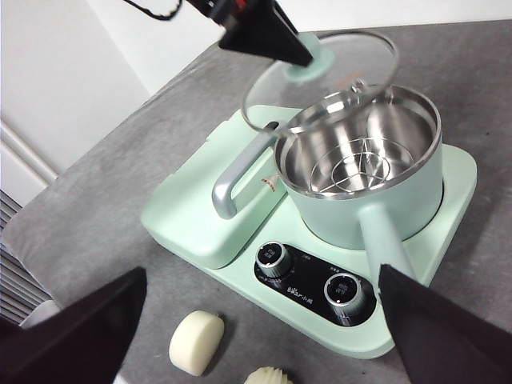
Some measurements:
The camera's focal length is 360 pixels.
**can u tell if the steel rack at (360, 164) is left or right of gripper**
right

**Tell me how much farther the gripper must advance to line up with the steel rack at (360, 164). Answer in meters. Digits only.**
0.233

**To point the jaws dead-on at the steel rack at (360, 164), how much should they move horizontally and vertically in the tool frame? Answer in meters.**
right 0.095; down 0.031

